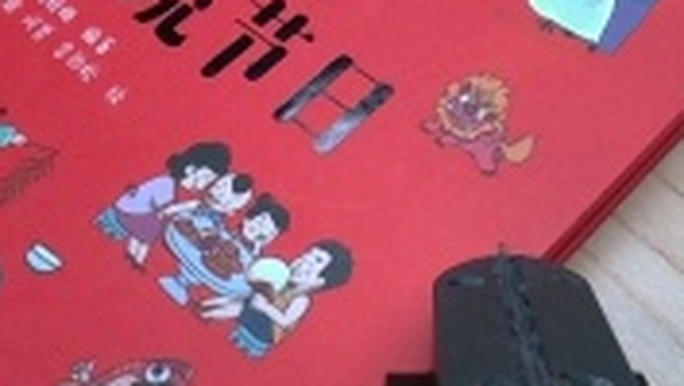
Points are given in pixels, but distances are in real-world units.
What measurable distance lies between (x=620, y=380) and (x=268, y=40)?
77mm

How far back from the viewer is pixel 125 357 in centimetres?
9.8

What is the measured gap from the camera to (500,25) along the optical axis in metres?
0.118

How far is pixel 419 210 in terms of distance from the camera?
0.333 feet

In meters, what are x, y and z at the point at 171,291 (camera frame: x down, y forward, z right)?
(0.012, 0.102, -0.020)

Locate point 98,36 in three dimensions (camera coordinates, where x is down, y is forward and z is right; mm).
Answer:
(-23, 135, -36)

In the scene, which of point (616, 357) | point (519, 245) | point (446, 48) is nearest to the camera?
point (616, 357)

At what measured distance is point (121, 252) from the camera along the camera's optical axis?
0.106 meters

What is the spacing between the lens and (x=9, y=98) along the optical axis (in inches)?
5.11

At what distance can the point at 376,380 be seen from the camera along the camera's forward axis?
3.59 inches

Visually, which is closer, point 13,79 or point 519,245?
point 519,245

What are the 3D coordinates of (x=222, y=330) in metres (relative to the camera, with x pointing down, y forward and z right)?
(0.016, 0.098, -0.014)

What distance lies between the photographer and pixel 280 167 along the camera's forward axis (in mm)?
109

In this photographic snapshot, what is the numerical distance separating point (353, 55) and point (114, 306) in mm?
47

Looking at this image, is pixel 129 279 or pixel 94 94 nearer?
pixel 129 279

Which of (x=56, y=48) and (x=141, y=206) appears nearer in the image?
(x=141, y=206)

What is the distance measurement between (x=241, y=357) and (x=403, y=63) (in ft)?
0.152

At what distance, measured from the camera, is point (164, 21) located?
5.29 inches

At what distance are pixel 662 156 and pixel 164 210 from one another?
69 mm

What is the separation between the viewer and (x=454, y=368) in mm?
70

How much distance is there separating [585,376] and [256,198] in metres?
0.051

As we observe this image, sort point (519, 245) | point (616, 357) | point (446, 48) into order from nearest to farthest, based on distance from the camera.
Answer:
1. point (616, 357)
2. point (519, 245)
3. point (446, 48)

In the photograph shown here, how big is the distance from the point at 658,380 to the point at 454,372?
0.048 m
